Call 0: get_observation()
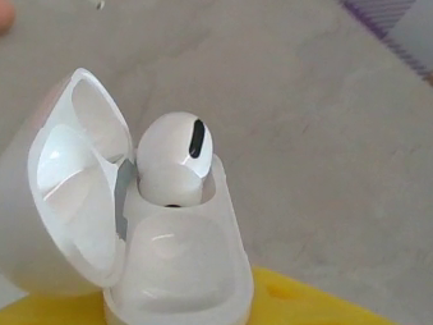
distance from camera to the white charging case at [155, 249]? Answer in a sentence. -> The depth is 77 millimetres.
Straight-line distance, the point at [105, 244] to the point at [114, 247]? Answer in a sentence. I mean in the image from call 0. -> I'd say 2 millimetres.
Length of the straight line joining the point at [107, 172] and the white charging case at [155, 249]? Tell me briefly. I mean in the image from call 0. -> Roughly 16 millimetres in a straight line.
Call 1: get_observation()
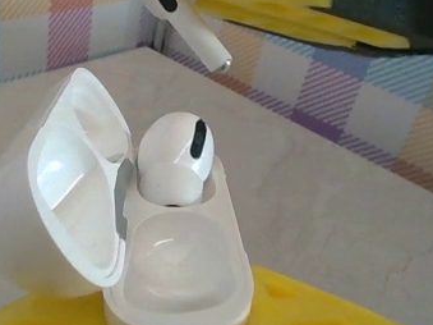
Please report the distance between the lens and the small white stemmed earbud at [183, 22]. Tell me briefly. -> Around 110 millimetres.
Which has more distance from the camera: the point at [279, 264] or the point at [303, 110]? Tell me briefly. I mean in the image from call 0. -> The point at [303, 110], I'd say.
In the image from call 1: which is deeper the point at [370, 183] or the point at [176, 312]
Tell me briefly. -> the point at [370, 183]
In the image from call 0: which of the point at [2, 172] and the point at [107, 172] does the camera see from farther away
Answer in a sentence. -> The point at [107, 172], it's more distant.
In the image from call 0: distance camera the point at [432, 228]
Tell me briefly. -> Depth: 492 millimetres.
